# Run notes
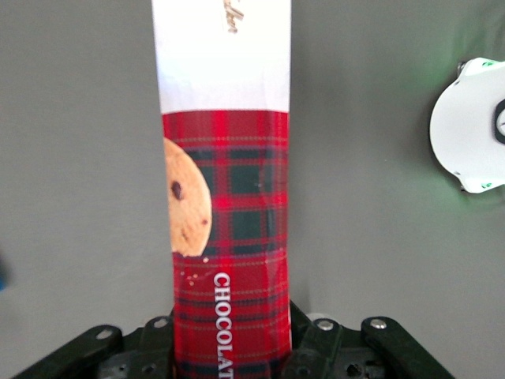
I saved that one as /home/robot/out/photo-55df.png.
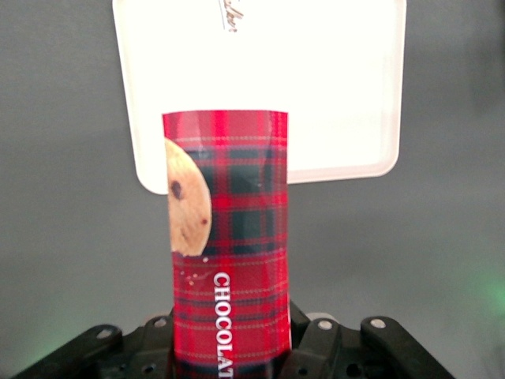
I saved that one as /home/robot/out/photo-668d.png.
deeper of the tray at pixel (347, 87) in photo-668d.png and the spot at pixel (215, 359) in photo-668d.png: The tray at pixel (347, 87) in photo-668d.png.
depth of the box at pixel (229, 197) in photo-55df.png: 87 millimeters.
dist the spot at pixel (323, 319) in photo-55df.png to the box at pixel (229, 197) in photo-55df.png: 61 millimeters.
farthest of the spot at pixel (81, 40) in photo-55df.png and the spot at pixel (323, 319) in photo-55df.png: The spot at pixel (81, 40) in photo-55df.png.
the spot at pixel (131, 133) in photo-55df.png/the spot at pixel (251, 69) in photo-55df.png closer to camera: The spot at pixel (251, 69) in photo-55df.png.
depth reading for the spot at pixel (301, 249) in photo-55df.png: 400 millimeters.
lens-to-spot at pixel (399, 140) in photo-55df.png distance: 412 millimeters.
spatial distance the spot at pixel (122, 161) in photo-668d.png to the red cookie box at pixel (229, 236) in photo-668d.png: 395 millimeters.
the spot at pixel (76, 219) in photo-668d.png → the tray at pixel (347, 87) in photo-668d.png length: 436 millimeters.
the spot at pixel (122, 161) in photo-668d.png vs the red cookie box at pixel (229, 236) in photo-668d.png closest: The red cookie box at pixel (229, 236) in photo-668d.png.
